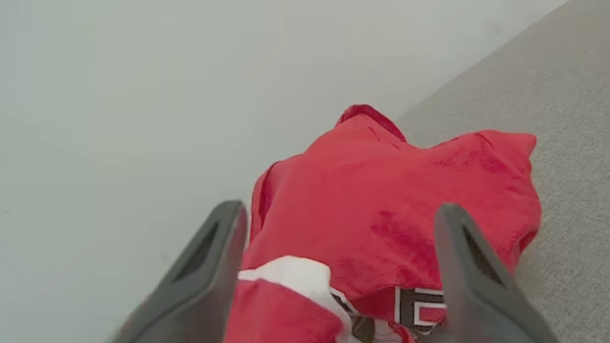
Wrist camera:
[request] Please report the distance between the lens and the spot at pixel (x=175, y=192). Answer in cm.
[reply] I'd estimate 65cm.
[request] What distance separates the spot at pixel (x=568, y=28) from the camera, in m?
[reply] It's 0.50m away.
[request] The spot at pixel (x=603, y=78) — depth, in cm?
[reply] Its depth is about 38cm.
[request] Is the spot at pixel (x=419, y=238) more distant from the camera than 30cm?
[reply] No
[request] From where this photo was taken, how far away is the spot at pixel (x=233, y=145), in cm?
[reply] It's roughly 68cm from the lens.
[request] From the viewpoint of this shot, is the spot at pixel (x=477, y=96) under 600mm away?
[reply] Yes
